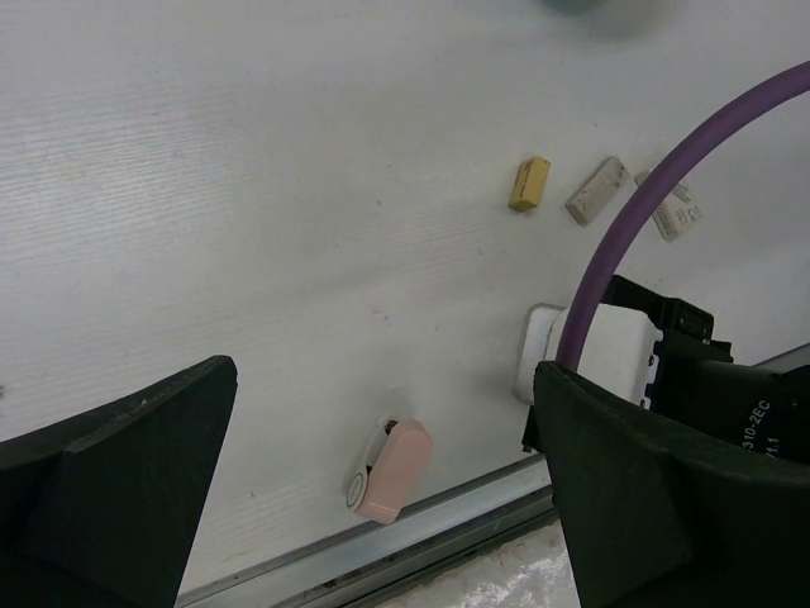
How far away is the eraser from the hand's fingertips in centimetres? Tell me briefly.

The distance from the fingertips to the eraser is 15.0 centimetres.

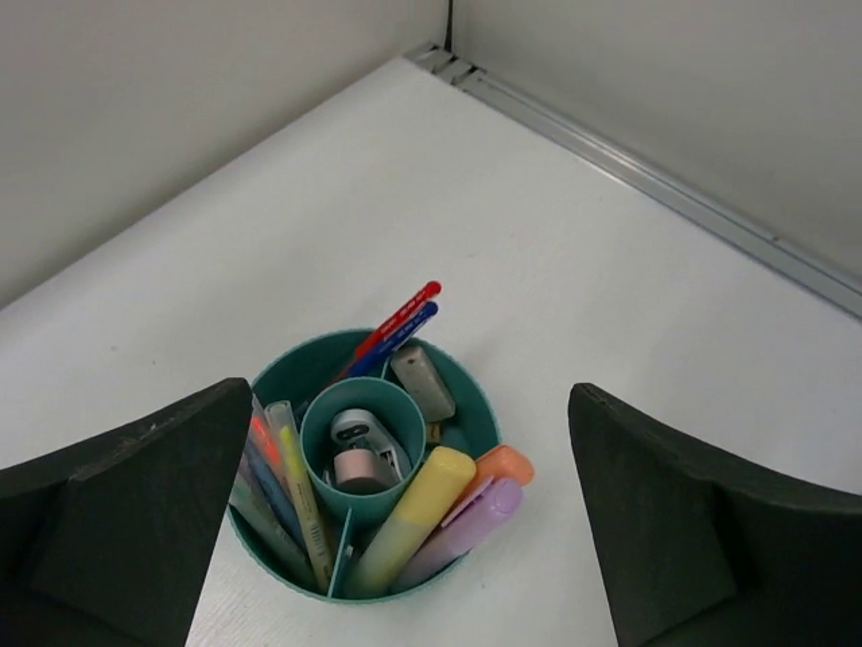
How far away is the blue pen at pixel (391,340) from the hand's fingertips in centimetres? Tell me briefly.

The distance from the fingertips to the blue pen at pixel (391,340) is 14.8 centimetres.

